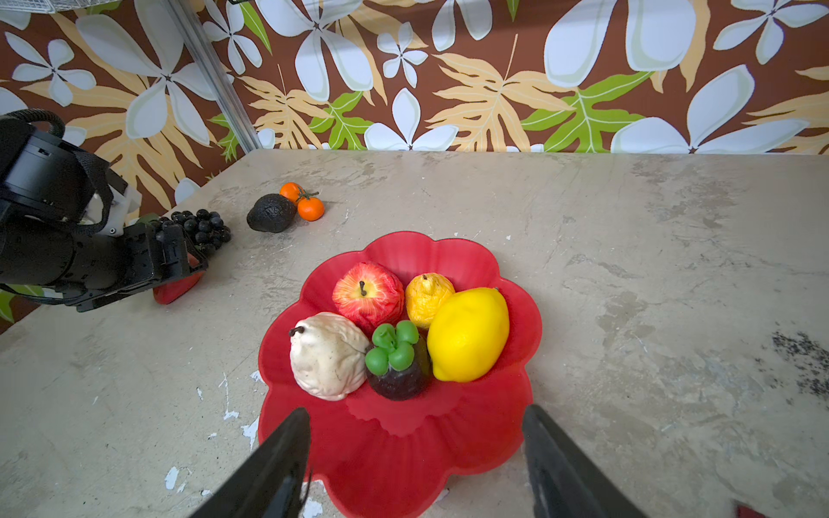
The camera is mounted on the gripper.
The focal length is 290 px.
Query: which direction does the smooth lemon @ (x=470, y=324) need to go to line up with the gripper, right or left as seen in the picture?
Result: Left
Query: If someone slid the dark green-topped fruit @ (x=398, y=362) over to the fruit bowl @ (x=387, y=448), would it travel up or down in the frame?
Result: Down
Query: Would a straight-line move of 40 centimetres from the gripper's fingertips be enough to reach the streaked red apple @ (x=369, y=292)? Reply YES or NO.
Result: YES
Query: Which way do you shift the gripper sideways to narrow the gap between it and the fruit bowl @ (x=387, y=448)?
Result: Left
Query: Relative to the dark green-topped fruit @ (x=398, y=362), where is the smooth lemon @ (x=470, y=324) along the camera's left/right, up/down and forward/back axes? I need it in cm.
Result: Right: 5.9 centimetres, up: 2.8 centimetres, forward: 0.4 centimetres
